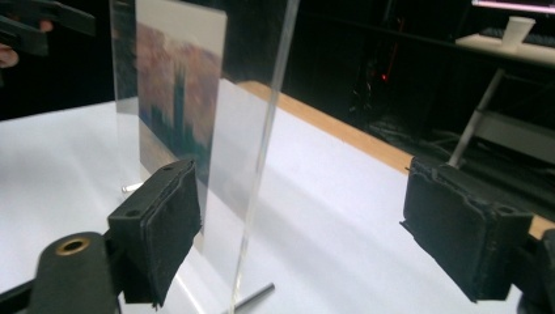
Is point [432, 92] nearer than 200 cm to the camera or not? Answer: yes
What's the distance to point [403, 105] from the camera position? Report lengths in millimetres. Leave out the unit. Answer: 1948
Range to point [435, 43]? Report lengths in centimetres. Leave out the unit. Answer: 100.3
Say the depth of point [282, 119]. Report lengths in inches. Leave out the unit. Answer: 23.4
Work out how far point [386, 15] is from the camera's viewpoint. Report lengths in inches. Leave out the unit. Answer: 72.8
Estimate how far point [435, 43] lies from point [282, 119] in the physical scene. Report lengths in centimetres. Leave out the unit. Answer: 75.9
